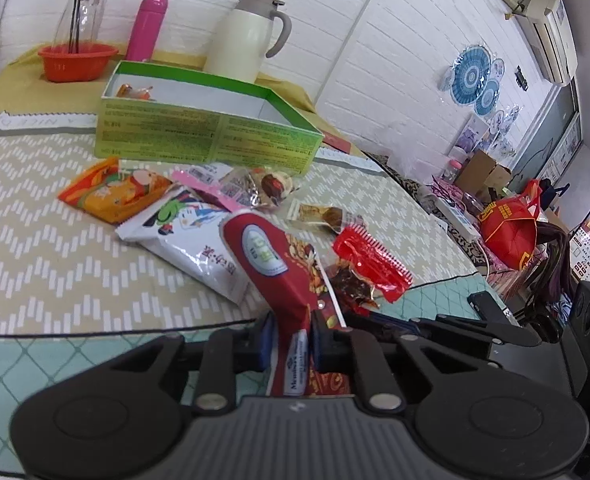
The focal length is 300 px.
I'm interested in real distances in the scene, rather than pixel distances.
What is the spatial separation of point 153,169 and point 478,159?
1603 millimetres

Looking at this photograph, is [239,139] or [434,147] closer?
[239,139]

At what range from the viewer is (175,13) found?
505 millimetres

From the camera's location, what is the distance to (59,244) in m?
0.169

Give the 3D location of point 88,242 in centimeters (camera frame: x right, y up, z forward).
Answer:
(-15.6, -0.2, 18.4)

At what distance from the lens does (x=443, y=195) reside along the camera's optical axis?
1.073m

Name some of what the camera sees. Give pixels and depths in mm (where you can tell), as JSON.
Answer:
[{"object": "white packet", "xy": [187, 237], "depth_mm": 203}, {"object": "red bowl", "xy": [78, 60], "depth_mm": 353}, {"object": "red nut bag", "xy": [274, 265]}, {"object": "orange packet", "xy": [111, 190], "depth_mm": 207}]

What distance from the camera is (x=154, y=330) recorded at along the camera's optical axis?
16.3 cm

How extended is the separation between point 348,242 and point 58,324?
205 mm

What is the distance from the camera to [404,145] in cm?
96.9

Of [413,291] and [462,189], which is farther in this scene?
[462,189]

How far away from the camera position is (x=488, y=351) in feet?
0.501

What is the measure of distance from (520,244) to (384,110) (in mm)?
699

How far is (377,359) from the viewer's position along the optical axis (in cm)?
7.7

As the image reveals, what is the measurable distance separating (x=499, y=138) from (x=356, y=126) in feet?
3.862

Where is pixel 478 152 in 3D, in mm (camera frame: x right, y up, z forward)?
(996, 479, 1340)

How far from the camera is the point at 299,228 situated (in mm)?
314

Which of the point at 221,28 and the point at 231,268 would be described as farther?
the point at 221,28
